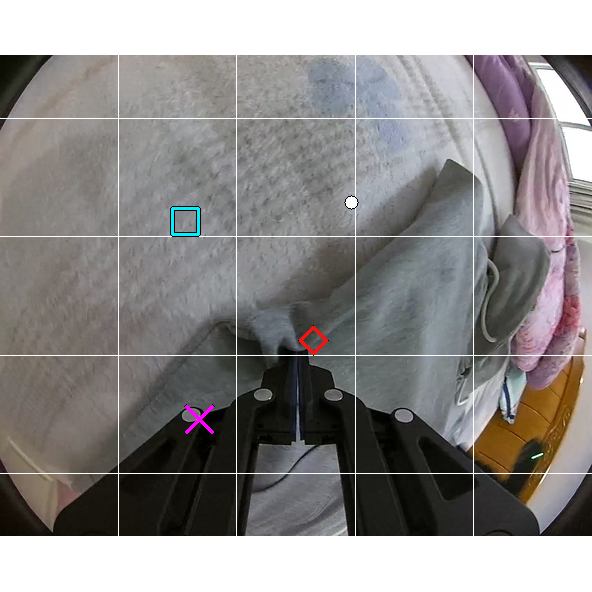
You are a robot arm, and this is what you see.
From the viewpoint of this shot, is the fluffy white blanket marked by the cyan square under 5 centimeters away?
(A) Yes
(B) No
B
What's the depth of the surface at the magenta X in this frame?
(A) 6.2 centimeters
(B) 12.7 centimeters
A
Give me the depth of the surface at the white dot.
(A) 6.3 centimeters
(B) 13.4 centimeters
B
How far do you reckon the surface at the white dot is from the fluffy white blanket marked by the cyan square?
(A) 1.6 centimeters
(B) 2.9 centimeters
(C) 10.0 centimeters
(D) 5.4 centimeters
C
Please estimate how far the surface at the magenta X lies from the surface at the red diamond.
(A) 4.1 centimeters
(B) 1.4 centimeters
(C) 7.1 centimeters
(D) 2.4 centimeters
C
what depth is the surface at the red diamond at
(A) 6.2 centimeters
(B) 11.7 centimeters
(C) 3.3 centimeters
B
